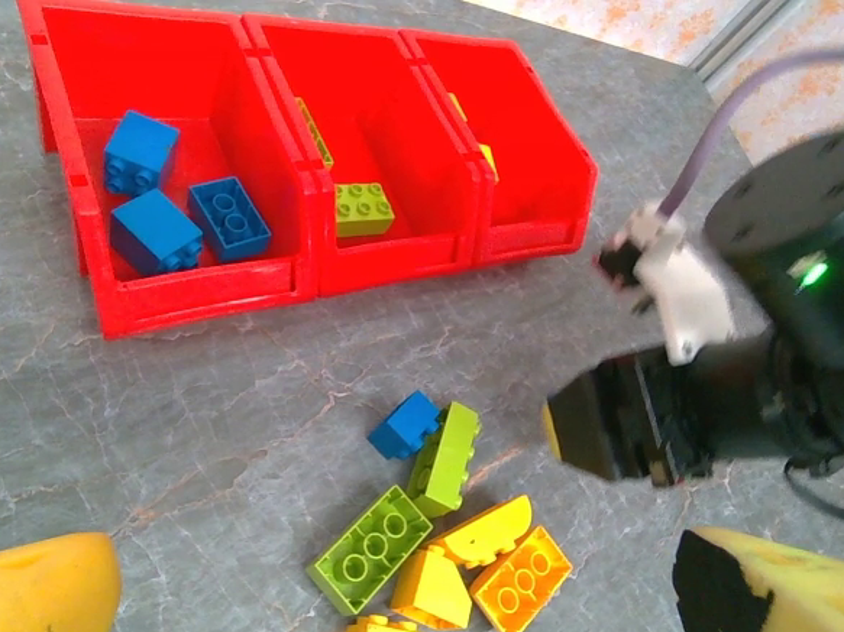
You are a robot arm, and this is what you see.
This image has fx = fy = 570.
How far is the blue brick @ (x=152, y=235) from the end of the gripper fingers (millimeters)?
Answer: Around 270 mm
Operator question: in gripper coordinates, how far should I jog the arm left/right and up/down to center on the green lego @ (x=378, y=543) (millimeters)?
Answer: Left 7 mm, down 151 mm
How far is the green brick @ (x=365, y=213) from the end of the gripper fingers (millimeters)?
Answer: Around 330 mm
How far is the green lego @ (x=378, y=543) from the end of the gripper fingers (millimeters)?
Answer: Around 218 mm
